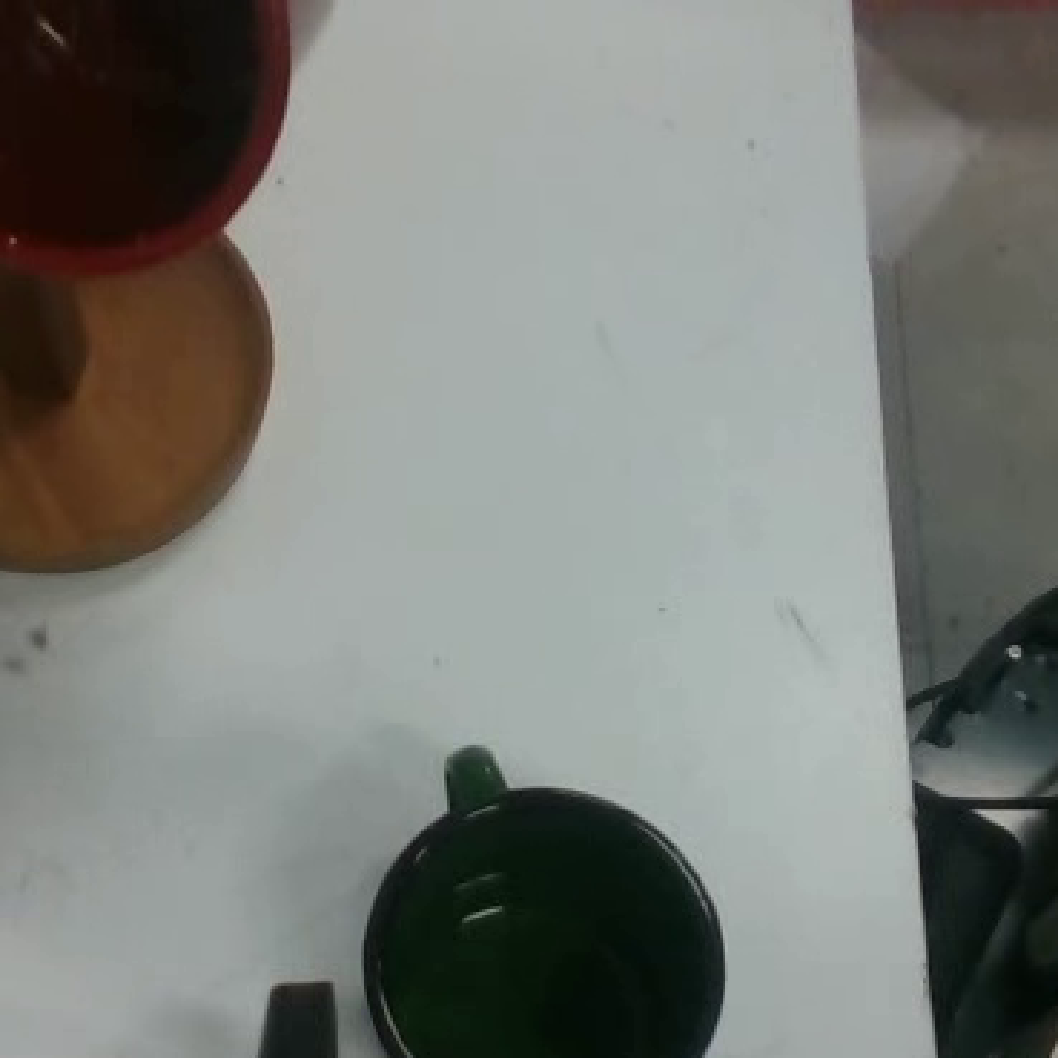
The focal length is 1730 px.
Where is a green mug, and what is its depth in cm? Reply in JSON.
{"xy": [546, 967], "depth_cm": 50.9}
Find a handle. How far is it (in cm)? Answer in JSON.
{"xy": [474, 781], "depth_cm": 46.7}
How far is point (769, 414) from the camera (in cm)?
59.0
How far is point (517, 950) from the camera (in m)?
0.511
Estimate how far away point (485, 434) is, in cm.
58.4
